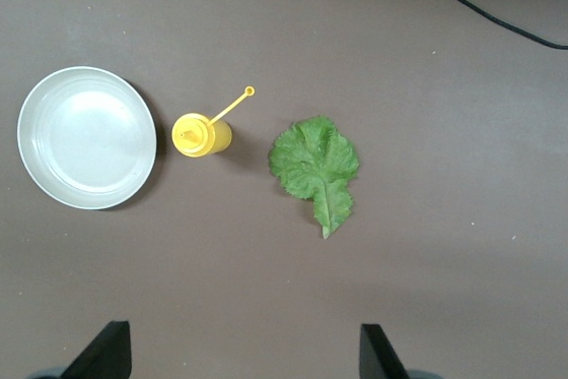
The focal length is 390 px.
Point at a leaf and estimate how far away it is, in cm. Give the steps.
Pixel: (313, 160)
Endpoints: (288, 130), (350, 206)
Size in pixels = √((350 - 288)² + (206 - 130)²) = 98 px
Physical size ≈ 13.9 cm
Distance = focal length · physical size / size in pixels = 390 · 13.9 / 98 = 55.3 cm
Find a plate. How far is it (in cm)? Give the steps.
Pixel: (85, 126)
Endpoints: (86, 67), (86, 208)
Size in pixels = 208 - 67 = 141 px
Physical size ≈ 19.8 cm
Distance = focal length · physical size / size in pixels = 390 · 19.8 / 141 = 54.8 cm
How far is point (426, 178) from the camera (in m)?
0.561
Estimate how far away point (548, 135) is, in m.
0.546
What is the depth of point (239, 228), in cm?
58.0
